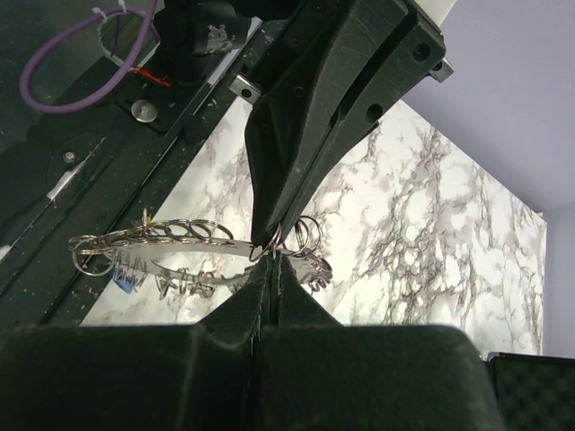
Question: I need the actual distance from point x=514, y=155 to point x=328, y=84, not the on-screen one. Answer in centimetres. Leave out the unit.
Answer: 73.3

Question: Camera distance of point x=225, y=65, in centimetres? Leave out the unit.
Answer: 51.4

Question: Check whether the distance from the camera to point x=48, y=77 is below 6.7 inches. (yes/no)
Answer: No.

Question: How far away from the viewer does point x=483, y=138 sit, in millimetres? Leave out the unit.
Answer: 724

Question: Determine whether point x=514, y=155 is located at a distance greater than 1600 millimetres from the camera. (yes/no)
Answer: No.

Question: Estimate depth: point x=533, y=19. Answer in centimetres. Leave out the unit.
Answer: 52.4

